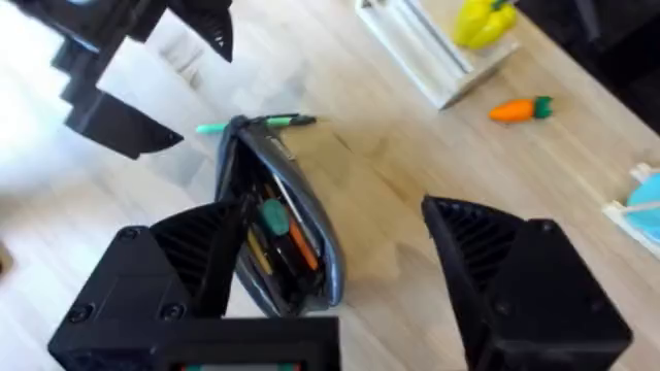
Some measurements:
Operator: I need to know if the surface at column 170, row 134 is closer than 200 millimeters to the camera.
Robot: no
Operator: How much farther than the surface at column 542, row 328 is the surface at column 341, row 104 from the camera in millimetres? Tell me briefly.
Robot: Close to 396 millimeters.
Operator: what is distance between the surface at column 341, row 104 and the surface at column 607, row 279
Measure in millimetres. Tell me briefly.
Robot: My estimate is 394 millimeters.
Operator: Distance of the surface at column 607, row 279 from the lens in millimetres? Tell me briefly.
Robot: Close to 458 millimeters.
Operator: How far off is the surface at column 269, row 193 from the surface at column 156, row 58 in millimetres? Tell me briefly.
Robot: Approximately 257 millimeters.
Operator: Need the closer of the surface at column 269, row 193 and the surface at column 185, row 86 to the camera. Tell me briefly.
Robot: The surface at column 269, row 193, by the look of it.
Operator: what is distance of the surface at column 156, row 58 to the camera
Measure in millimetres. Tell me briefly.
Robot: Estimated at 502 millimeters.
